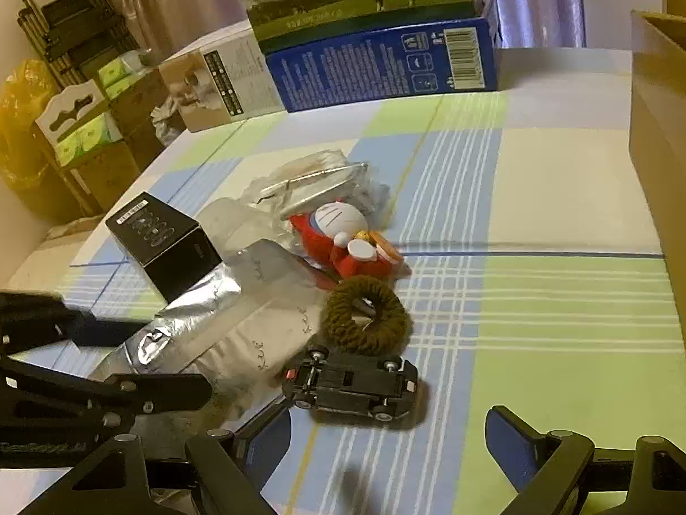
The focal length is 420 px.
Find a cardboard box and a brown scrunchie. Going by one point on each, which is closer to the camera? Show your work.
Cardboard box: at (449, 56), depth ≈ 40.3 cm
Brown scrunchie: at (384, 335), depth ≈ 22.3 cm
Depths: 22.3 < 40.3
Closer: brown scrunchie
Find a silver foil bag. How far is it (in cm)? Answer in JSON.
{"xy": [234, 330], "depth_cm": 20.9}
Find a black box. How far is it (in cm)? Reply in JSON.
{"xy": [163, 238], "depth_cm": 22.9}
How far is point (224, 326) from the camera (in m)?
0.21
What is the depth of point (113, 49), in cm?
133.4
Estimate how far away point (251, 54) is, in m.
0.46
